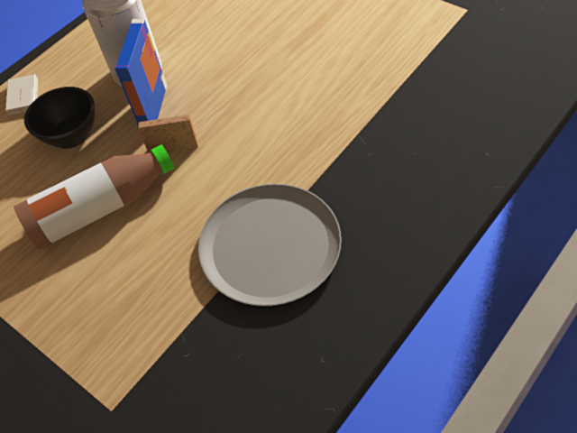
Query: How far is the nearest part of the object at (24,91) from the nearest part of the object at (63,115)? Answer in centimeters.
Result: Approx. 3 cm
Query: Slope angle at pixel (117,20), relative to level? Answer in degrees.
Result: Approx. 90 degrees
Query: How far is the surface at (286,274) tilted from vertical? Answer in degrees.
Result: Approx. 90 degrees
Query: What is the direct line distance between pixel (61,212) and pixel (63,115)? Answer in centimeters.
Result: Approx. 19 cm
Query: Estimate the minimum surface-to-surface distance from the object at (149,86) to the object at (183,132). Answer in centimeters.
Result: Approx. 2 cm
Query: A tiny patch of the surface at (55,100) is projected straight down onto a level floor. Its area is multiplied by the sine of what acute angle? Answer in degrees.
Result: Approx. 21 degrees
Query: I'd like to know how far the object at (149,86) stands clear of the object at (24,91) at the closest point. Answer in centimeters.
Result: Approx. 15 cm
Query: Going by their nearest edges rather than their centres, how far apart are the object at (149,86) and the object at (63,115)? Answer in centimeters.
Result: Approx. 5 cm
